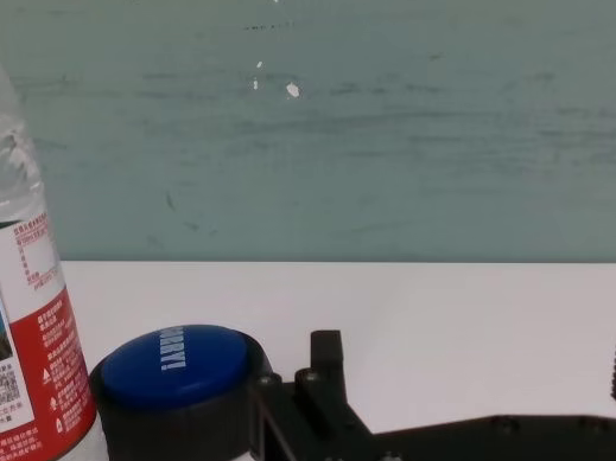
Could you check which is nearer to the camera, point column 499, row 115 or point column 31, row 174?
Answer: point column 31, row 174
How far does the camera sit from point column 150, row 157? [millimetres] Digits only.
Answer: 531
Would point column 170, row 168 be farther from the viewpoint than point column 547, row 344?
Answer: Yes.
